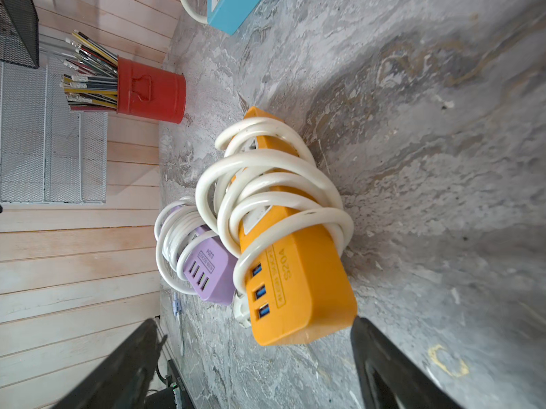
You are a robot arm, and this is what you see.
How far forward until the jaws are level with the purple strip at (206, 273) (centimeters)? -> 11 centimeters
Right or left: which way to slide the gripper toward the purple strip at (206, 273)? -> left
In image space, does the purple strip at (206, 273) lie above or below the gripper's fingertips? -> above
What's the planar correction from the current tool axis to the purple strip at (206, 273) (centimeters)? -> 5 centimeters left; 8 centimeters down
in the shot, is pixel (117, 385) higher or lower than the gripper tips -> lower
